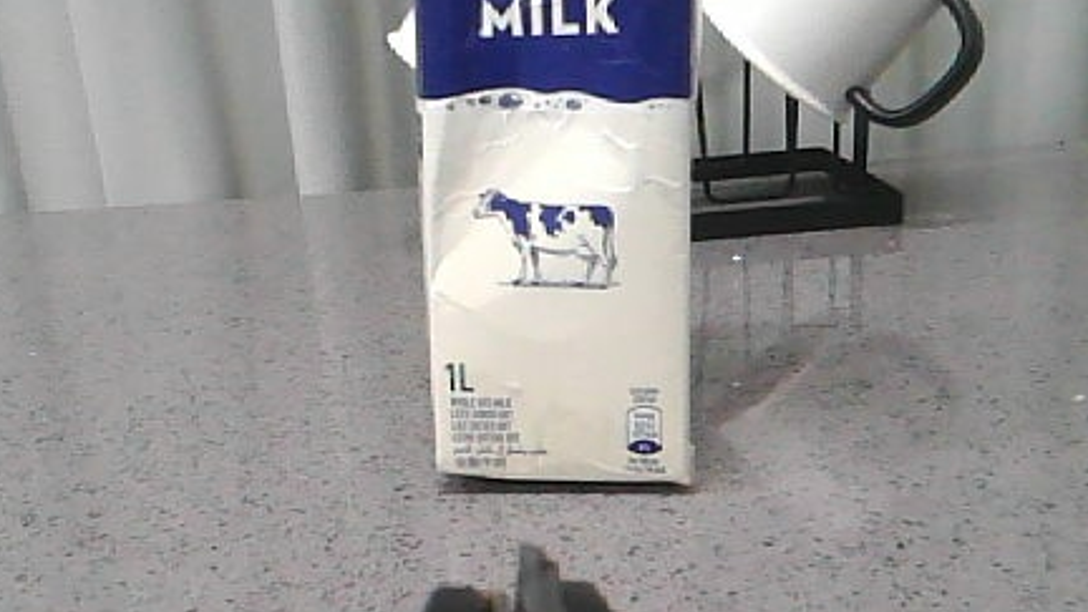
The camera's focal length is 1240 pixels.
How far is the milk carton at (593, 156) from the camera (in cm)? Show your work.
Actual span ≈ 7.1 cm
Edges: (422, 153), (691, 158)
Span in pixels = √((691 − 422)² + (158 − 153)²) = 269 px
Distance from the camera = focal length × actual span / span in pixels = 1240 × 7.1 / 269 = 32.7 cm
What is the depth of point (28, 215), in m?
0.770
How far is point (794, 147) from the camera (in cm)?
69.1
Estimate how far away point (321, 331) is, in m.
0.522
